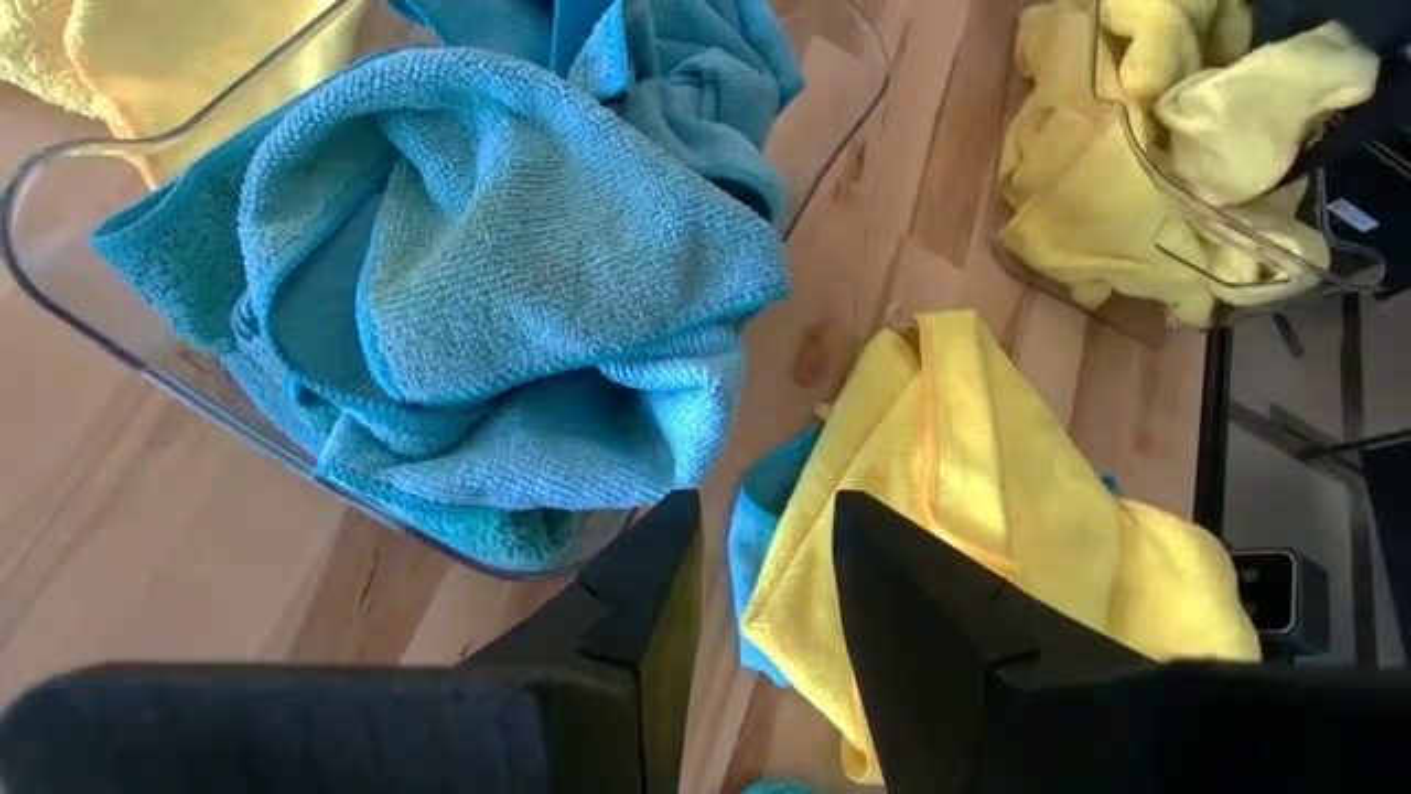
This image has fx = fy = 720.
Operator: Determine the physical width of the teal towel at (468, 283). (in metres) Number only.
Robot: 0.166
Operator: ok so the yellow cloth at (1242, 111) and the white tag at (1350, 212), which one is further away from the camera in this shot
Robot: white tag
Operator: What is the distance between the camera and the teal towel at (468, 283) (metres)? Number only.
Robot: 0.174
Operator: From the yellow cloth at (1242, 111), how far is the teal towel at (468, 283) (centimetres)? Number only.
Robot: 37.2
